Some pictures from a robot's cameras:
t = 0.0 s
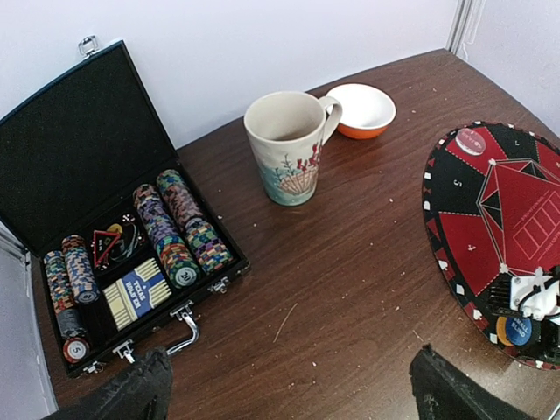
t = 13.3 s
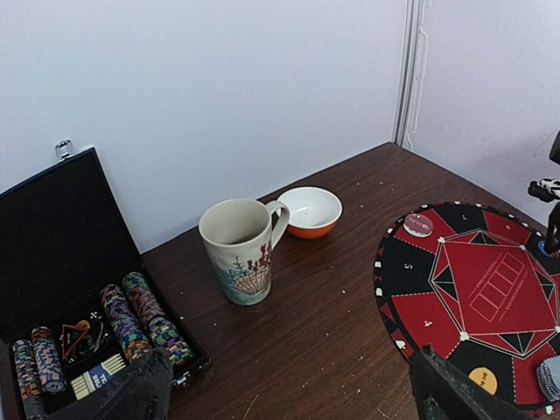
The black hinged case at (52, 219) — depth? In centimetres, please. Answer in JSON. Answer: {"result_cm": 33.8}
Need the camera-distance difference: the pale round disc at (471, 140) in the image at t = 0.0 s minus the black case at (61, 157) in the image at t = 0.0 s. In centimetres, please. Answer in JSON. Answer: {"result_cm": 13.2}
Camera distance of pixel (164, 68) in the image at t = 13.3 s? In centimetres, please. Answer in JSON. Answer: {"result_cm": 39.0}
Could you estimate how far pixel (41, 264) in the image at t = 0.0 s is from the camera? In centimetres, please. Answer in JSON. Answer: {"result_cm": 35.0}
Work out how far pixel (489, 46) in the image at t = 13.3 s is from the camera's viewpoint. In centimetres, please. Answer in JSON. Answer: {"result_cm": 51.7}
